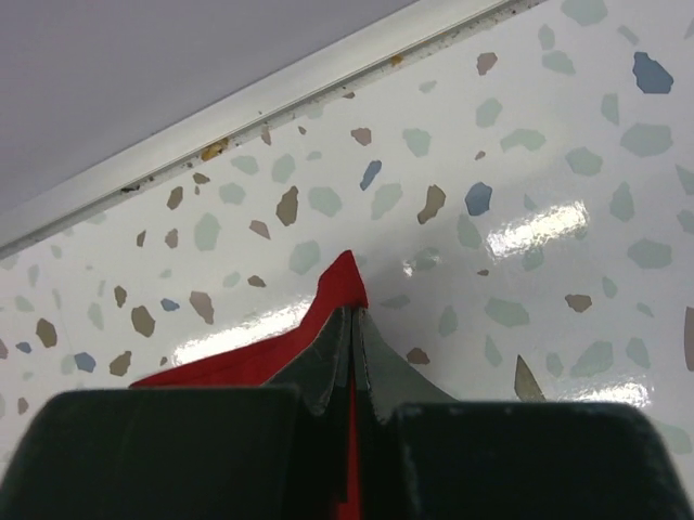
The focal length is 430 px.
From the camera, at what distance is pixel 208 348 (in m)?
0.24

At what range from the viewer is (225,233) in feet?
0.76

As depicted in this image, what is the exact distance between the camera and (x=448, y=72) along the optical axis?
0.20 meters

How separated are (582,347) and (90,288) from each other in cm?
27.1

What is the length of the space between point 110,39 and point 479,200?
169 millimetres

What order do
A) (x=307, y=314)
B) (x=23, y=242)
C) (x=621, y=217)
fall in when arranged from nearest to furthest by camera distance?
1. (x=621, y=217)
2. (x=307, y=314)
3. (x=23, y=242)

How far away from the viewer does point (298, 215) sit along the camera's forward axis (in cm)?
22.2

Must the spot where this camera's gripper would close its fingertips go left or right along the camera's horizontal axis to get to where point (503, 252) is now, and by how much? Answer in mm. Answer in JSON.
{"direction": "right", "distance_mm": 71}

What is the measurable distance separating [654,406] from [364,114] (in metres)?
0.19

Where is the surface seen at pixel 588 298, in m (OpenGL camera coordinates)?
(0.106, -0.014, -0.193)

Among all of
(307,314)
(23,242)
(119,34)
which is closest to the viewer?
(119,34)

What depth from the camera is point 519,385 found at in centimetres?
20.1

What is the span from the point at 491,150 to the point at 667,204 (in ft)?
0.26

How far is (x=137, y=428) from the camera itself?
32 mm

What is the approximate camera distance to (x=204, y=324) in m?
0.24

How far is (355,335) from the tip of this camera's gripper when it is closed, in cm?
3.3

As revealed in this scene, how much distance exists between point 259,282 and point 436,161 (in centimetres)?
11.0

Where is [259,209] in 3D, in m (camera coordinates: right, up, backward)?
(-0.051, 0.030, -0.227)

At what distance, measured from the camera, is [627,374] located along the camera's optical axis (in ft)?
0.63

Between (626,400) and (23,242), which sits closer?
(626,400)

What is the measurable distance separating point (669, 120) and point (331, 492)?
0.682 ft

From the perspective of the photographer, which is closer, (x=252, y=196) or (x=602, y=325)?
(x=602, y=325)

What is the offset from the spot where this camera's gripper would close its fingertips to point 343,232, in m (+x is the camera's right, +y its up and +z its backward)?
(-0.005, 0.035, -0.068)

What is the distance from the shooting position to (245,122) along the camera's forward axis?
0.806ft

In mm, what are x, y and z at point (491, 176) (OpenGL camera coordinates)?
(64, 43, -200)

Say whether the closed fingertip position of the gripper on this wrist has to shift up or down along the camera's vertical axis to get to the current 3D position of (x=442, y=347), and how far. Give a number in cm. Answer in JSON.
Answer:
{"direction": "down", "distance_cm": 2.1}

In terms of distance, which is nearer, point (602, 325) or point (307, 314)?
point (602, 325)
